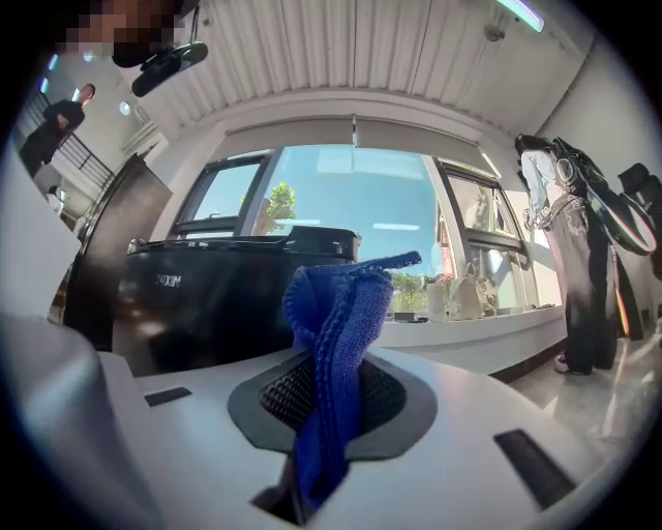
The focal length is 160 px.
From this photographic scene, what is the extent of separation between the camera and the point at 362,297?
3.34 inches

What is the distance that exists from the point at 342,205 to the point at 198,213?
58.74 inches

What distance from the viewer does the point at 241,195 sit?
1270 millimetres

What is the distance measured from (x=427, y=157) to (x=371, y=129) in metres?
0.680

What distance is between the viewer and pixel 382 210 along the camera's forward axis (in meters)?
1.188

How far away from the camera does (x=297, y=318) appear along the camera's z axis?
0.101 m

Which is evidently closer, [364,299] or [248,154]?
[364,299]

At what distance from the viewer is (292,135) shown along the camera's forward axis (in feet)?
4.501

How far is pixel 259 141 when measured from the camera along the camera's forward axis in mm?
1379

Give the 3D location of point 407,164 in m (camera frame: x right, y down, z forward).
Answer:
(0.746, -1.074, 1.376)

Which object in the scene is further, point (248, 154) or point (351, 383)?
point (248, 154)

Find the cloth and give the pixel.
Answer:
(336, 312)

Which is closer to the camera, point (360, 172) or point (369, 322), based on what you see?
point (369, 322)

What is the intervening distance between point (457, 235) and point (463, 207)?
0.379m

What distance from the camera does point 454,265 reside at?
1024 millimetres

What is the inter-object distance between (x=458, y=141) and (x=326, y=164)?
5.932 ft

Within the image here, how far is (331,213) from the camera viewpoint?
1.177 meters

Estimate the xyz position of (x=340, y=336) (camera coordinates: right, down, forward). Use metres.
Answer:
(0.003, 0.040, 0.084)
